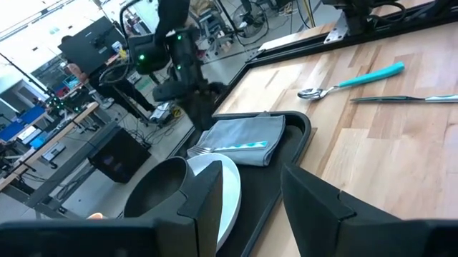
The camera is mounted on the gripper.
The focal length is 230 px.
remaining TCP advance to the handle @ (388, 71), in centimetres? Number only.
Answer: 33.1
remaining TCP advance to the grey napkin @ (231, 132), in centimetres? Number only.
Answer: 42.0
remaining TCP advance to the fork @ (255, 145), in centimetres? Number only.
Answer: 32.2
remaining TCP advance to the tray @ (261, 192), in centimetres? Number only.
Answer: 23.6
